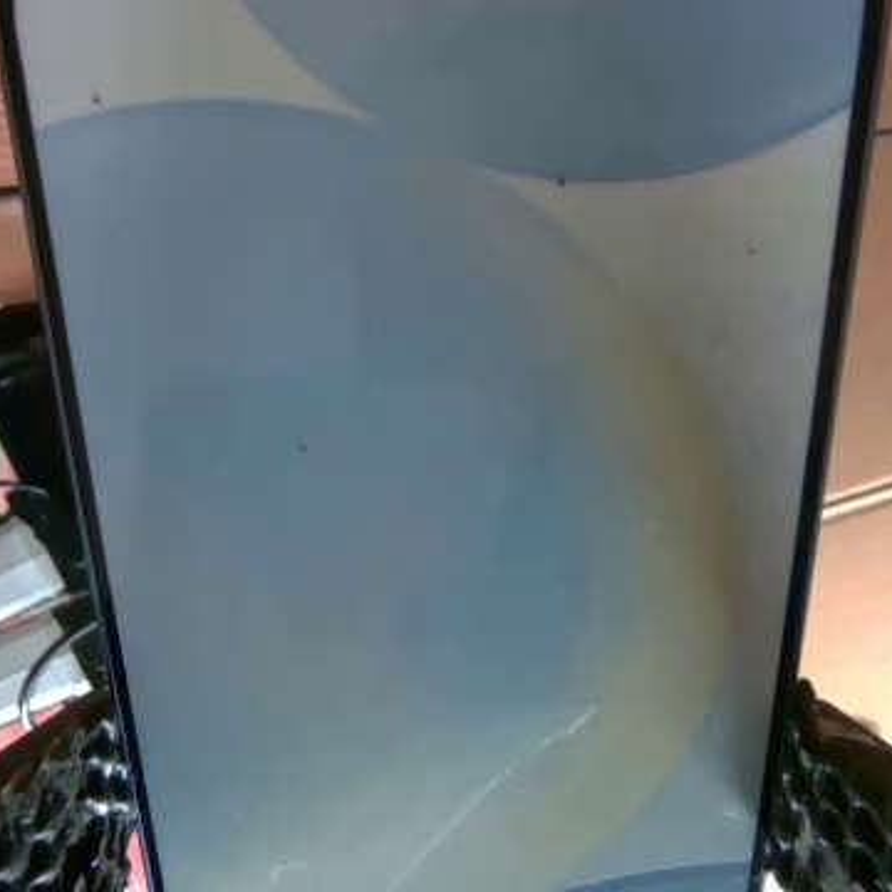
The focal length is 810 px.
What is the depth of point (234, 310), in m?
0.075
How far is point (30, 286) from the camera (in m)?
0.433
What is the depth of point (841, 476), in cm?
84.6
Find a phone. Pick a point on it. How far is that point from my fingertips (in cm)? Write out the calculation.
Where the fingertips would meet: at (460, 732), depth ≈ 9.5 cm
Phone: at (447, 231), depth ≈ 7.3 cm
Forward = object depth - fingertip depth = 7.3 - 9.5 = -2.2 cm
Right of the fingertips ≈ -0.1 cm
Down from the fingertips ≈ -5.3 cm
Straight-line distance = sqrt(forward^2 + right^2 + down^2) = sqrt((-2.2)^2 + (-0.1)^2 + (-5.3)^2) = 5.7 cm
